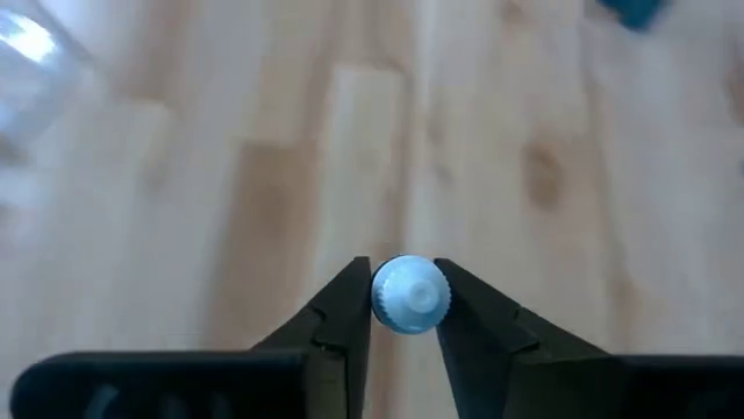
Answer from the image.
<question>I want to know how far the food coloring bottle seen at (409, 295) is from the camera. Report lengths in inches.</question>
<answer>3.2 in</answer>
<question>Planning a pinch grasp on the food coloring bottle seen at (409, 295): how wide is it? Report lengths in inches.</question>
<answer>0.7 in</answer>
